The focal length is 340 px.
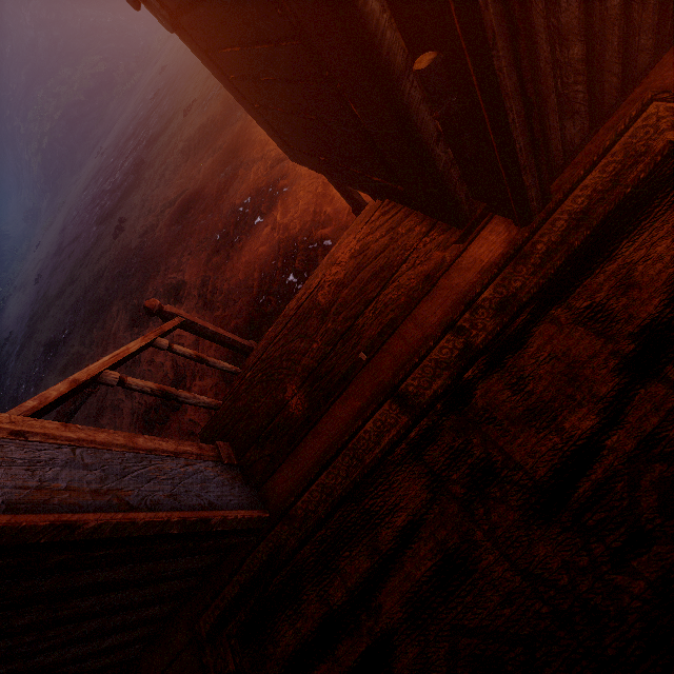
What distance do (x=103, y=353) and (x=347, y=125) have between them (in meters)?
6.35

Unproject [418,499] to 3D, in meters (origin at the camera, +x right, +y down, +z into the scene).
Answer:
(0.26, 0.52, 1.07)

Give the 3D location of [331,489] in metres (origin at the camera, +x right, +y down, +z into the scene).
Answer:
(-0.02, 0.58, 1.27)

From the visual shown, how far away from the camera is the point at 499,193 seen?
117 cm

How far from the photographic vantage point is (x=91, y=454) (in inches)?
43.5

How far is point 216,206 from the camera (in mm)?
5426

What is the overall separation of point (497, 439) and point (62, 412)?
13.7 feet

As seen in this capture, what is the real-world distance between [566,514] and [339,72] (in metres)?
1.34

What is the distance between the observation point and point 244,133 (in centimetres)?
587

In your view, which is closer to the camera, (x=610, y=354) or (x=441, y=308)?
(x=610, y=354)

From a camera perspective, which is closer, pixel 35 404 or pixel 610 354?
pixel 610 354

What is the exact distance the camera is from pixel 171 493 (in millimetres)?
1191

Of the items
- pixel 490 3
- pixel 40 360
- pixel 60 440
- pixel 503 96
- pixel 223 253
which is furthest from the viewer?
pixel 40 360

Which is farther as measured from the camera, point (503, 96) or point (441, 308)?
point (441, 308)

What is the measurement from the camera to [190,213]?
238 inches

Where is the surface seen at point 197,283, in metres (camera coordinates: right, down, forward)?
(-1.97, -0.75, 4.75)

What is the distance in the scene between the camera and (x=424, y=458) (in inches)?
43.6

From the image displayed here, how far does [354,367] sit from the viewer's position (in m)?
2.63

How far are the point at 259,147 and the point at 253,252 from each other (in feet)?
7.07

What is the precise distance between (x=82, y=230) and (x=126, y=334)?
8.59 metres

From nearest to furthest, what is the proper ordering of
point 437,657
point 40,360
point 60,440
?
point 437,657 → point 60,440 → point 40,360

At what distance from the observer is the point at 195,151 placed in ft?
23.4

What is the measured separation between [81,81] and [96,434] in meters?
26.8
